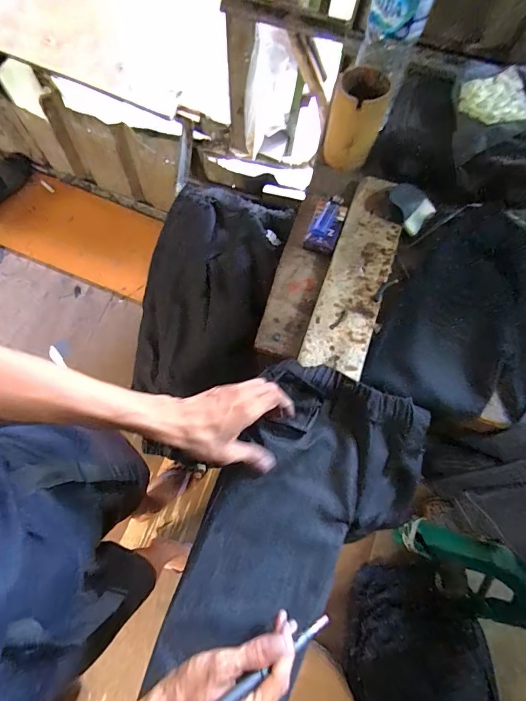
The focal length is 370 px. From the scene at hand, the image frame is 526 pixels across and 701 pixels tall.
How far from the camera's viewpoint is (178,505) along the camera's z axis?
126.1cm

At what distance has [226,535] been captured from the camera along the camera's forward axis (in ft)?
1.515

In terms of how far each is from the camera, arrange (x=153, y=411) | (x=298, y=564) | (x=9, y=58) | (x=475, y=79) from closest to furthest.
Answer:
1. (x=153, y=411)
2. (x=298, y=564)
3. (x=475, y=79)
4. (x=9, y=58)

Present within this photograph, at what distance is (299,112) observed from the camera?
3.237 ft

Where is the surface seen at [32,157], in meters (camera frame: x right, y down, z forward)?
(-0.999, -0.840, 1.605)

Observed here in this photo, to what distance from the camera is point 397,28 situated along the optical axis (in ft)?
1.805

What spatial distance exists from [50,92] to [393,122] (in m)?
1.221

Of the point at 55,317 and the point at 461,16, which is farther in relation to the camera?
the point at 55,317

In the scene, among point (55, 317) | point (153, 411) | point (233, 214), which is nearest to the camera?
point (153, 411)

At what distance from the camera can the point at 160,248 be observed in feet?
3.402

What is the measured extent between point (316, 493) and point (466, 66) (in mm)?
769

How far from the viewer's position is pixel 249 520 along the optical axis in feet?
1.534

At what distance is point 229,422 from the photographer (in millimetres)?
426

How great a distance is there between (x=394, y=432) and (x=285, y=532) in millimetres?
197

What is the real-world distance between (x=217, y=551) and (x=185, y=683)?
127 millimetres

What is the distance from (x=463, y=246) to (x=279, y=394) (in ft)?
1.392

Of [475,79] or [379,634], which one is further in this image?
[379,634]

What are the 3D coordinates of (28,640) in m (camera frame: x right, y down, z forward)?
(-0.222, 0.274, 0.350)

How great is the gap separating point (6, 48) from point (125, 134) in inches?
15.50

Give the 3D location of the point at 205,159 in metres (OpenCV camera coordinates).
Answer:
(-0.188, -0.624, 1.210)

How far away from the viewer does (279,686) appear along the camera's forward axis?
1.141 ft

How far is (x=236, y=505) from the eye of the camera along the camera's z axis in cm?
46.9

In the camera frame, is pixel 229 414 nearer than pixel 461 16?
Yes
